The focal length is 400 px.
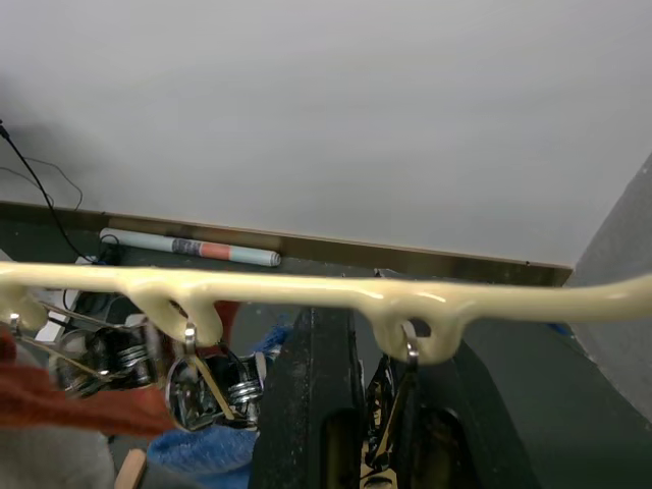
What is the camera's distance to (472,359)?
0.235 ft

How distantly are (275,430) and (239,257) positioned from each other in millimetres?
1106

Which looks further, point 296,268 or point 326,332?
point 296,268

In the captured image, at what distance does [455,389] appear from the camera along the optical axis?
6.6cm

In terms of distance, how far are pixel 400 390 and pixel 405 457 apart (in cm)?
1.2

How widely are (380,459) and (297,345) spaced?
0.03 meters

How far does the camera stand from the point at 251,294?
0.07 m

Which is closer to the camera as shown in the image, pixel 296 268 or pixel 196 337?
pixel 196 337

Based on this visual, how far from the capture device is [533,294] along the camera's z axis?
0.233 ft

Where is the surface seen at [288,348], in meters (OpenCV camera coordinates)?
(-0.007, 0.019, 0.073)

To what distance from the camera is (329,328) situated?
0.248 ft

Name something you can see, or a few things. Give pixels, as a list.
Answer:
- small metal clip (410, 352)

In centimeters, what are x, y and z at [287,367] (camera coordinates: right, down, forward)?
(-0.7, 2.2, 7.0)

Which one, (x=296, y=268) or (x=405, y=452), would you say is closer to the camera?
(x=405, y=452)

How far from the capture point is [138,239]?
1.16m

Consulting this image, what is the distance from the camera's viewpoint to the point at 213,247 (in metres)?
1.14

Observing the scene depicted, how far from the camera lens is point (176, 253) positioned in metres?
1.15

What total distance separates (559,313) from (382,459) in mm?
42
